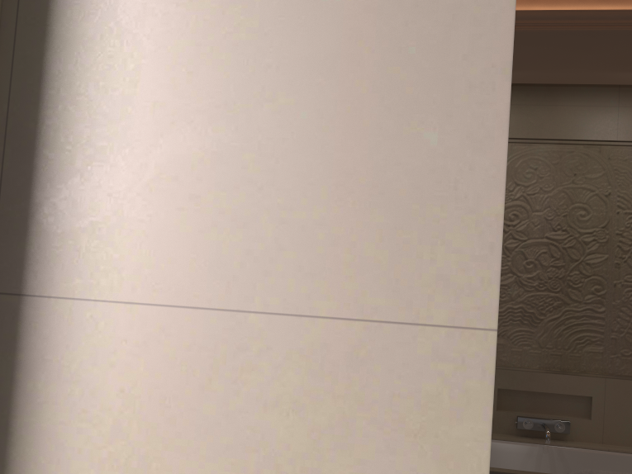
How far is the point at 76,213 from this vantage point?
675 millimetres

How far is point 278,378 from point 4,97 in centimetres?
37

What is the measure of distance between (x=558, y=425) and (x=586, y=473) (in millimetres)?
988

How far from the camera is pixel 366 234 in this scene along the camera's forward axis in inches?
24.5

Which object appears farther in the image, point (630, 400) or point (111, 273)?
point (630, 400)

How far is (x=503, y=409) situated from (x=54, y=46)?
3.84 metres

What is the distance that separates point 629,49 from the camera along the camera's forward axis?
11.5 ft

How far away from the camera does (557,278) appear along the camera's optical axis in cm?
414

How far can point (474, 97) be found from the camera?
24.4 inches

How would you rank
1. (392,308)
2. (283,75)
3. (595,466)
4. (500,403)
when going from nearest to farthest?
(392,308)
(283,75)
(595,466)
(500,403)

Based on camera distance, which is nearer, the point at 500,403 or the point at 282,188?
the point at 282,188

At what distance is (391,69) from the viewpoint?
635mm

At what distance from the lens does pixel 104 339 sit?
25.9 inches

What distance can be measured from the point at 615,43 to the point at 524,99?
830 mm

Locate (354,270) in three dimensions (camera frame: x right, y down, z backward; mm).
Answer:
(33, 28, -621)

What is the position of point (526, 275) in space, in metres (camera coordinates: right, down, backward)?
(1.20, 0.22, -4.17)

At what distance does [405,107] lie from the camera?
2.06ft

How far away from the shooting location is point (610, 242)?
4.10m

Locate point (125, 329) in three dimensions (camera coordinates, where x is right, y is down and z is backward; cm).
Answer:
(-17, 8, -65)

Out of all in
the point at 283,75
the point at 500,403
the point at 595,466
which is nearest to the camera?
the point at 283,75

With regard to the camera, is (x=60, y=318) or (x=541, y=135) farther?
(x=541, y=135)

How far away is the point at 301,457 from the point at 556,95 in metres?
3.99

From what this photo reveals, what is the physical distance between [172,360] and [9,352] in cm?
16
